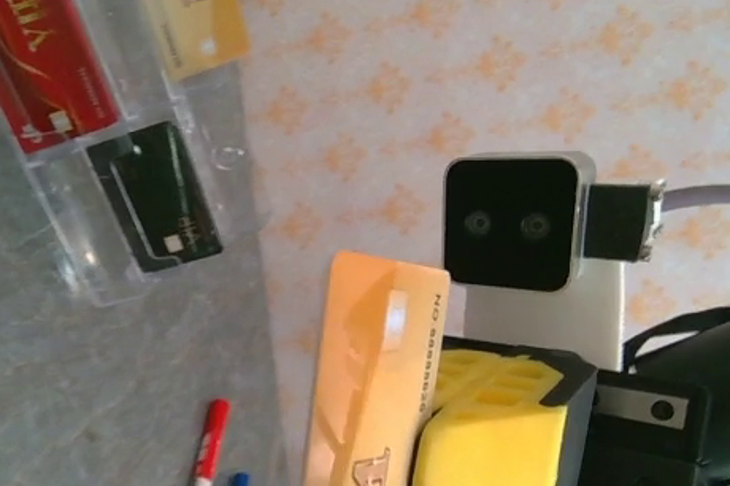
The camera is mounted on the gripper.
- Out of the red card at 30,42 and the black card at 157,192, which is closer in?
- The red card is the nearer one.
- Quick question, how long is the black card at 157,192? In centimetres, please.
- Maybe 9 cm.
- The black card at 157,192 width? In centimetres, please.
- Around 6 cm across.
